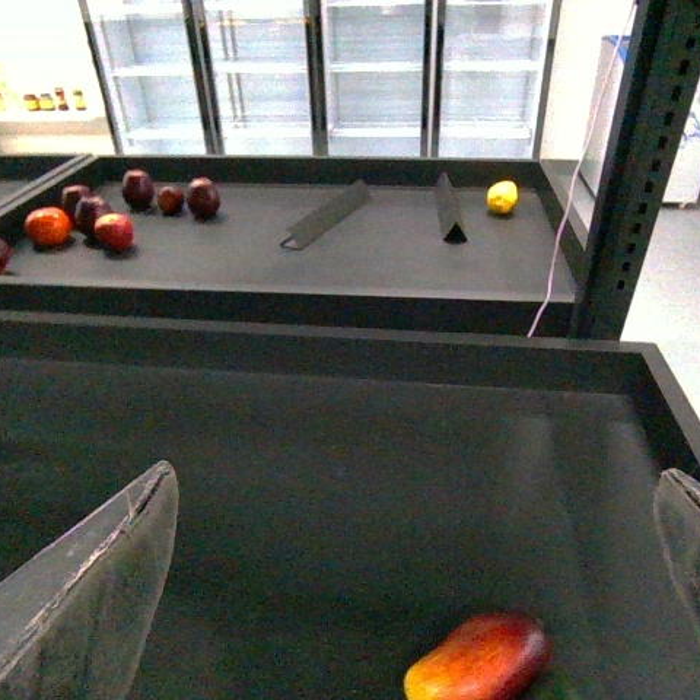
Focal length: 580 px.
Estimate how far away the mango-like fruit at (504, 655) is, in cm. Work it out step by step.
True size ≈ 9.8 cm
Endpoints: (426, 655), (550, 655)
Apparent size = 550 - 426 = 124 px
Depth = focal length × true size / apparent size = 580 × 9.8 / 124 = 45.8 cm
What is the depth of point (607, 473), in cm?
66.8
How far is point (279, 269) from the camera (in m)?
1.111
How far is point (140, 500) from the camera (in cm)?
8.5
